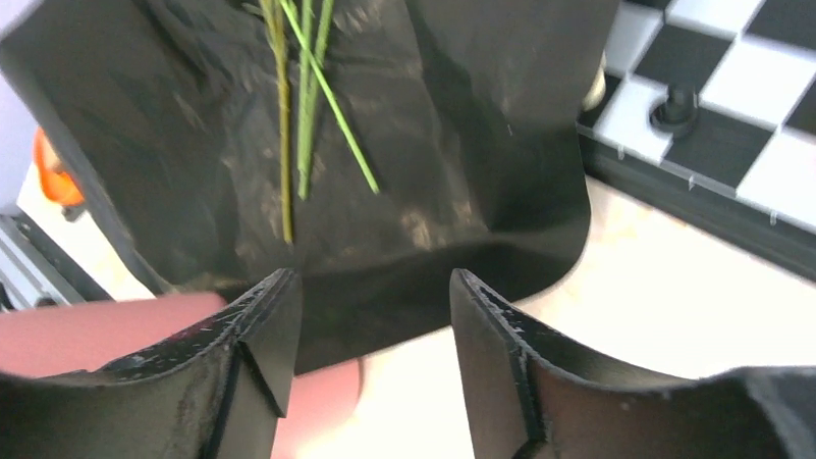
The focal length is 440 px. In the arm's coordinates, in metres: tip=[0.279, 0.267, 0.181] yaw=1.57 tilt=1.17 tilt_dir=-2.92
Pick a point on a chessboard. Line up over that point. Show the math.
Chessboard: at (712, 35)
Where the gripper would land: (486, 302)
Gap right in the image ≈ 0.134 m
Gap up in the image ≈ 0.127 m
Image right, in the arm's axes = (cos(yaw), sin(yaw)) = (cos(1.57), sin(1.57)) = (0.001, 1.000)
Image up, in the arm's axes = (-sin(yaw), cos(yaw)) = (-1.000, 0.001)
Move = gap right * image right + gap up * image up = 0.134 * (0.001, 1.000) + 0.127 * (-1.000, 0.001) = (-0.127, 0.134) m
Goal = tip + move = (0.279, 0.267) + (-0.127, 0.134) = (0.152, 0.401) m
Distance to move = sqrt((-0.127)^2 + 0.134^2) = 0.185 m
Lined up already (within 0.02 m)? 0.185 >= 0.02, so no
